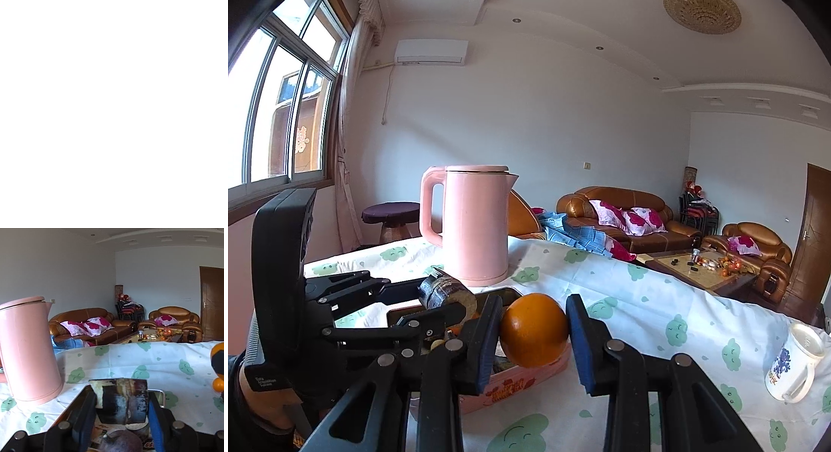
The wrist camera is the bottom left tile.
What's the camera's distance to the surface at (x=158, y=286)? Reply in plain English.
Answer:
Estimated at 412 centimeters.
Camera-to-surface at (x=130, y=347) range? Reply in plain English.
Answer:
Depth: 46 centimeters.
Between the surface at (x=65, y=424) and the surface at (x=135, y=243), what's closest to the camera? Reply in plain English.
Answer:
That's the surface at (x=65, y=424).
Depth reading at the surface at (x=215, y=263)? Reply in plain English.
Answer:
Somewhere near 315 centimeters.
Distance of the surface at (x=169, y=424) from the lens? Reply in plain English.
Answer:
7 centimeters from the camera.
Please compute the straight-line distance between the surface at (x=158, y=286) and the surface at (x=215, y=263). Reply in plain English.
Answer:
Roughly 193 centimeters in a straight line.
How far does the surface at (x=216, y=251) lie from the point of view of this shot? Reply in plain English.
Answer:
That's 304 centimeters.
